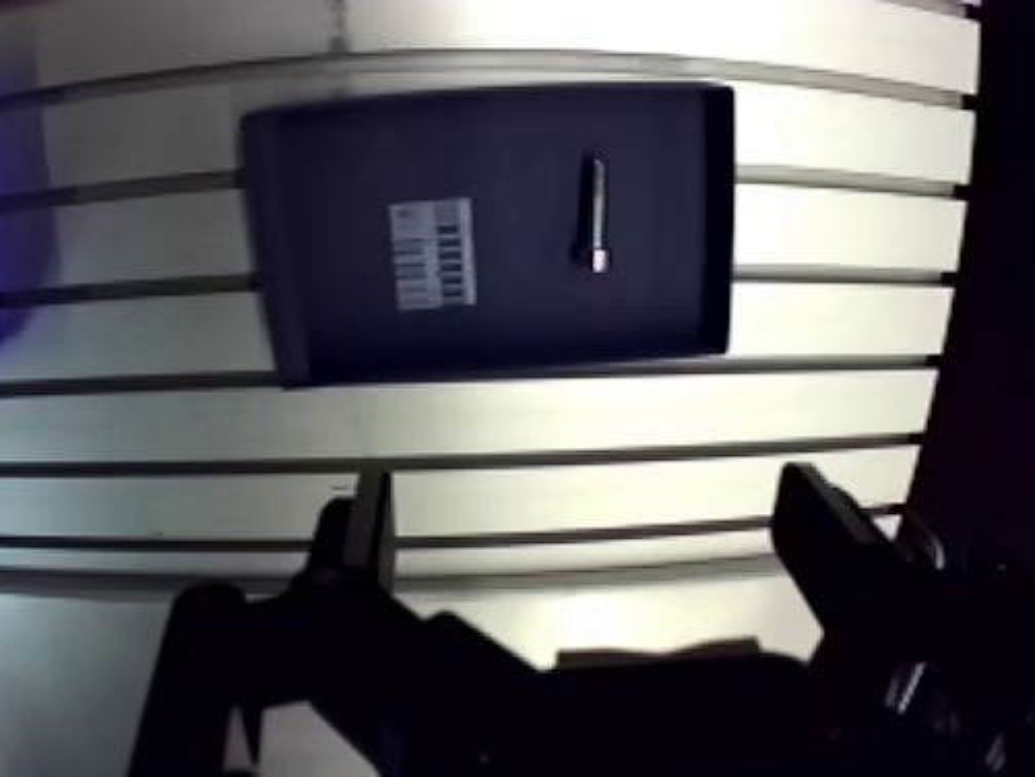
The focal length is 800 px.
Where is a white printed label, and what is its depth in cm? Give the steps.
Location: (430, 222)
Edge pixels: (429, 200), (436, 309)
Size in pixels = √((436 − 429)² + (309 − 200)²) = 109 px
Physical size ≈ 5.1 cm
Distance from the camera = focal length × physical size / size in pixels = 800 × 5.1 / 109 = 37.4 cm
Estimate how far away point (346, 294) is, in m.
0.362
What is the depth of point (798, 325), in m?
0.384
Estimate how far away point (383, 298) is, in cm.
36.3
